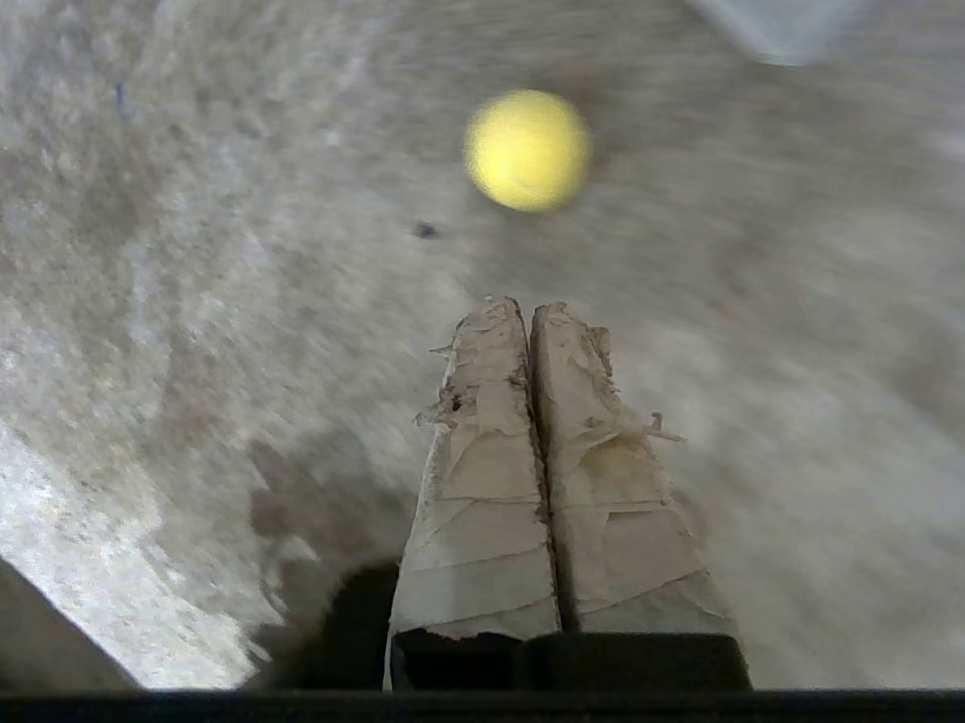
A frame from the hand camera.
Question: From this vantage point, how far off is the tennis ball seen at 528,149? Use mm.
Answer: 351

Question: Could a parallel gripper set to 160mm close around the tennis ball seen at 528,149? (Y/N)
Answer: Y

